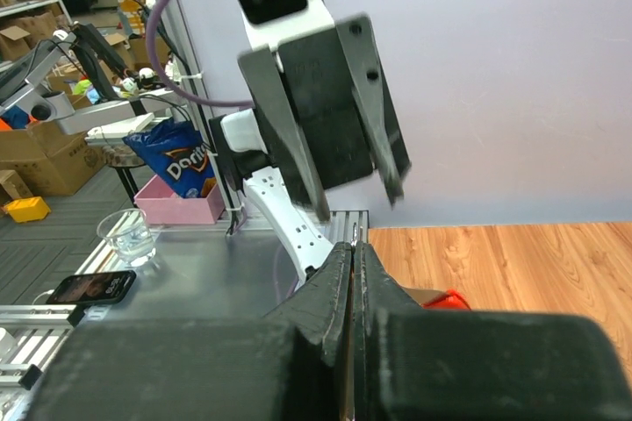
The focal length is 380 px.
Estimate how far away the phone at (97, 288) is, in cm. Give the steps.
Actual size ≈ 15.3 cm
Edges: (53, 293), (130, 286)
Size in the image = √((130 − 53)² + (293 − 286)²) = 77 px
Distance = focal length × actual size / size in the image = 380 × 15.3 / 77 = 75.5 cm
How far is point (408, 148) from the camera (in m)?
0.753
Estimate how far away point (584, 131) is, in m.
0.709
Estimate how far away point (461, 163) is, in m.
0.764
